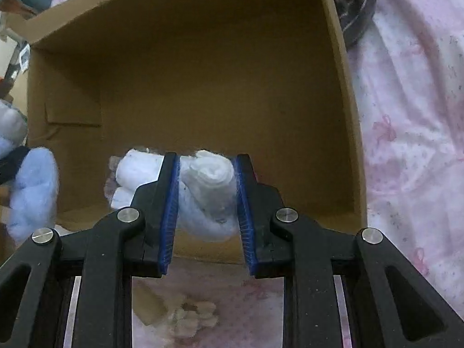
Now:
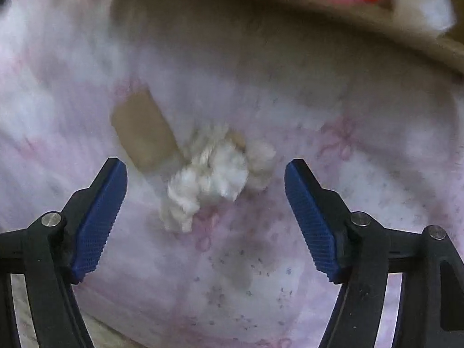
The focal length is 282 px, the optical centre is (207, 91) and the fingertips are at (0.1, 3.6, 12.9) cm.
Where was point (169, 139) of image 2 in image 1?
[159, 306]
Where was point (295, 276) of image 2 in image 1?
out of view
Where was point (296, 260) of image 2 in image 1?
out of view
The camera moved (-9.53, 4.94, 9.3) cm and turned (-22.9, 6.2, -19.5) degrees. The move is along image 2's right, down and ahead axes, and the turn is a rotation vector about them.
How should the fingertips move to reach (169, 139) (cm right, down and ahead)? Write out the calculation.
In image 1: (159, 306)
Lens distortion: too large to triangulate
Estimated depth ≈ 15.5 cm
Right of the camera = (x - centre x) × depth / focal length = (169 - 207) × 15.5 / 282 = -2.1 cm
Down from the camera = (y - centre y) × depth / focal length = (139 - 91) × 15.5 / 282 = 2.6 cm
From the fingertips = (right, down, depth) - fingertips = (-2.1, 2.6, 15.5) - (0.1, 3.6, 12.9) = (-2.2, -1.0, 2.6) cm
Would closing now pinch that exact spot? no
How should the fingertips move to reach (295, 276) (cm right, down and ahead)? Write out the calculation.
In image 1: out of view, so can't triangulate
Estimated depth ≈ 11.9 cm
Right of the camera ≈ 4.6 cm
Down from the camera ≈ 9.7 cm
From the fingertips = (right, down, depth) - fingertips = (4.6, 9.7, 11.9) - (0.1, 3.6, 12.9) = (4.5, 6.1, -1.0) cm
Would closing now pinch that exact spot? no
